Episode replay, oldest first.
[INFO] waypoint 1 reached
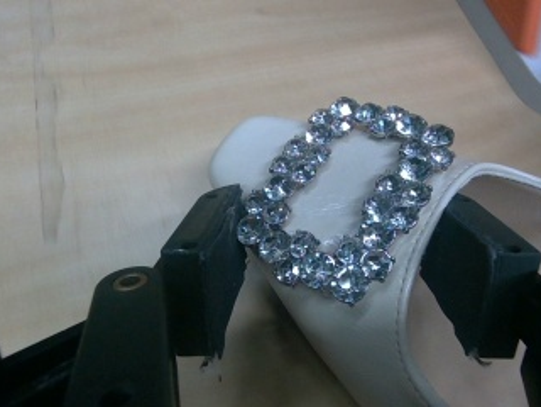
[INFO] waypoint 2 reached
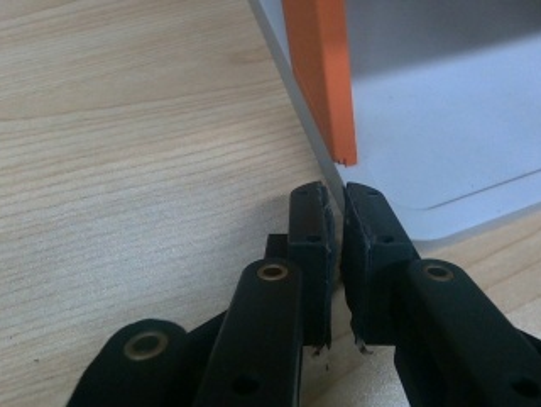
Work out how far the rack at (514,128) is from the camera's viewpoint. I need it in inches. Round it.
I'd say 5 in.

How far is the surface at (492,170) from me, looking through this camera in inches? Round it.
The depth is 4 in.

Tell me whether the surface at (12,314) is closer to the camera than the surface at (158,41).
Yes

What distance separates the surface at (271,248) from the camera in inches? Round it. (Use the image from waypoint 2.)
Maybe 3 in.

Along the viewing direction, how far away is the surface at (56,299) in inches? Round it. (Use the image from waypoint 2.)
4 in from the camera.

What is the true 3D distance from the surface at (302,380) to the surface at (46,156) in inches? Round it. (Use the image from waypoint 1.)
Close to 5 in.

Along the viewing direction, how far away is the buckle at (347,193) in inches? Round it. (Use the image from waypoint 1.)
Looks like 3 in.

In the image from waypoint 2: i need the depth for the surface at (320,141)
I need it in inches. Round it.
4 in or so.

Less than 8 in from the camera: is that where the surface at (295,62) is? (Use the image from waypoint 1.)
Yes

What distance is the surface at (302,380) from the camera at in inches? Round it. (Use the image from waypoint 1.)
The surface at (302,380) sits about 4 in away.

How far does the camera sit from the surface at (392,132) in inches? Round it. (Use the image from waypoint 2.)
About 5 in from the camera.

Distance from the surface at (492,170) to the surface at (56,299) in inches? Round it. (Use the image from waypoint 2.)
Close to 5 in.

